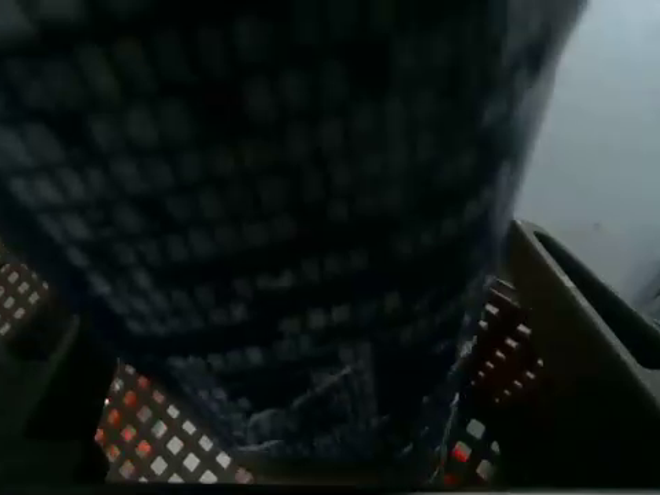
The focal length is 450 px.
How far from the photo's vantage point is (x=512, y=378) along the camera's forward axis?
17.7 centimetres

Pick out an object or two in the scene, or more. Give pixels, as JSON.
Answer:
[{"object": "dark blue can", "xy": [304, 165]}]

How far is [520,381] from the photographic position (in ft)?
0.574

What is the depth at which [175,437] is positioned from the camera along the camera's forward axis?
0.676ft

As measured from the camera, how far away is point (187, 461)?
0.659 ft

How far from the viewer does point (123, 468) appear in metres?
0.202

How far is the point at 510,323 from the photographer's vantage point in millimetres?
166
